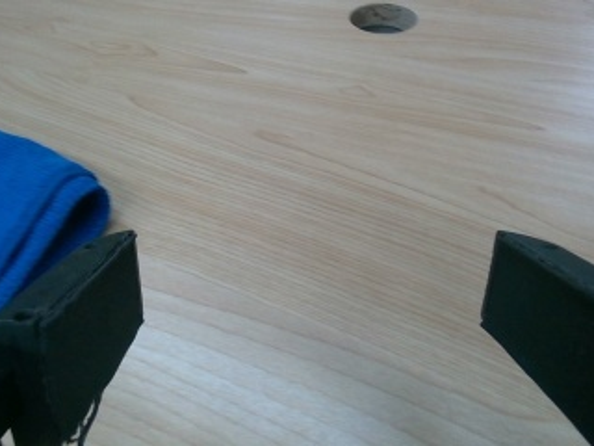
(1) how much behind the point at (448, 186) is the point at (567, 51)
(1) 4.5 cm
(2) 1.7 cm
(3) 7.3 cm
(4) 2.8 cm
Solution: (3) 7.3 cm
(2) Give me the range from the camera to the point at (90, 131).
(1) 22.9 cm
(2) 7.1 cm
(3) 12.7 cm
Solution: (1) 22.9 cm
(3) Has the point at (374, 272) got more than 30 cm of space between it and the camera?
(1) No
(2) Yes
Solution: (1) No
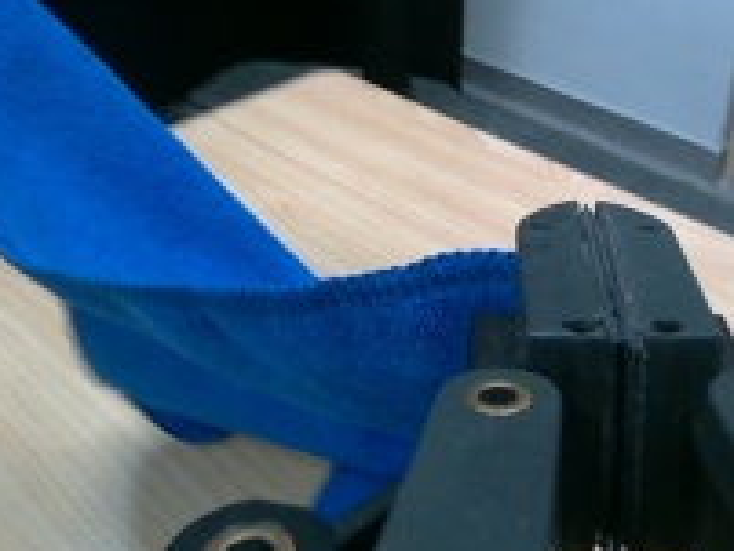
(4) Give me the range from the camera to the point at (604, 71).
(1) 173.2 cm
(2) 274.1 cm
Solution: (1) 173.2 cm
(5) Has the point at (147, 12) got more than 360 cm of space between it and the camera?
(1) No
(2) Yes
Solution: (1) No
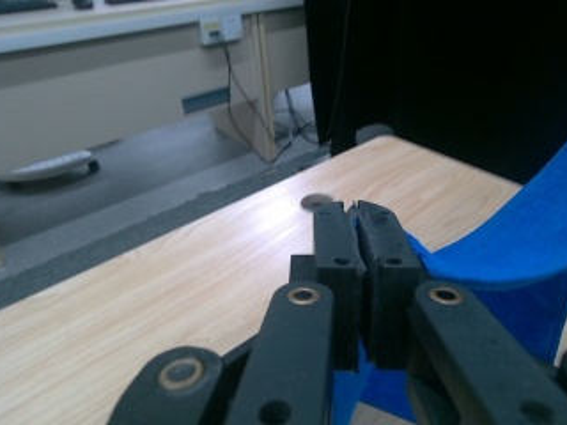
(6) Give me the range from the camera to the point at (18, 101).
(1) 123.7 cm
(2) 225.1 cm
Solution: (1) 123.7 cm
(7) Has the point at (365, 100) got more than 400 cm of space between it and the camera?
(1) No
(2) Yes
Solution: (1) No
